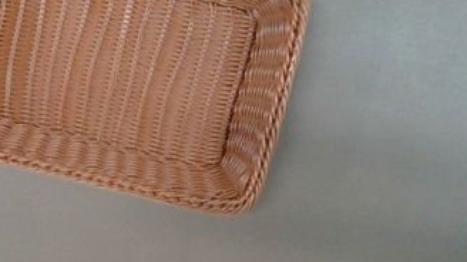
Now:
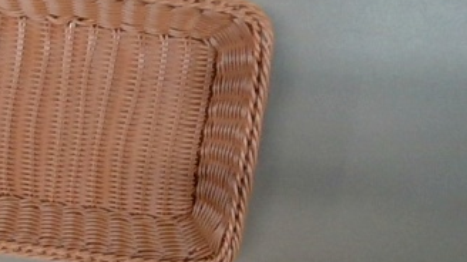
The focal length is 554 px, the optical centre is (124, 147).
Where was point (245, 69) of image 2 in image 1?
[282, 36]
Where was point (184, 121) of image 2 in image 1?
[222, 81]
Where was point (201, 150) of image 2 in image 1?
[234, 108]
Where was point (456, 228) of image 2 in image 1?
[453, 203]
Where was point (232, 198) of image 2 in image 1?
[260, 148]
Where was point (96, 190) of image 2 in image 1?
[138, 133]
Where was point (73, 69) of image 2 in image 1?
[131, 24]
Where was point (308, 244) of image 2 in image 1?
[320, 203]
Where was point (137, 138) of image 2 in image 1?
[180, 92]
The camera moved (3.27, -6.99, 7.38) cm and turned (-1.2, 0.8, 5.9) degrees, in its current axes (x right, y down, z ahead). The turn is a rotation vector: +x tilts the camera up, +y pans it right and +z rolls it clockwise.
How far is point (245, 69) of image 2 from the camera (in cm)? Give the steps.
Same point in image 1: (282, 36)
Lens distortion: small
Without the rotation = (282, 36) rotated by (1.2, -0.8, -5.9) degrees = (262, 9)
Shift in y = 9 − 69 = -60 px
Pixels from centre = 9 − 147 = -138 px
Depth = (focal length × move down − pixels from centre × move ahead) ÷ shift = (554 × (-6.99) − (-138) × 7.38) ÷ (-60) = (-3872.46 − (-1018.44)) ÷ (-60) = -2854.02 ÷ (-60) = 47.6 cm
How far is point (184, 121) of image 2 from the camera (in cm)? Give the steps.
Same point in image 1: (222, 81)
Lens distortion: small
Without the rotation = (222, 81) rotated by (1.2, -0.8, -5.9) degrees = (206, 60)
Shift in y = 60 − 121 = -61 px
Pixels from centre = 60 − 147 = -87 px
Depth = (focal length × move down − pixels from centre × move ahead) ÷ shift = (554 × (-6.99) − (-87) × 7.38) ÷ (-61) = (-3872.46 − (-642.06)) ÷ (-61) = -3230.4 ÷ (-61) = 53.0 cm
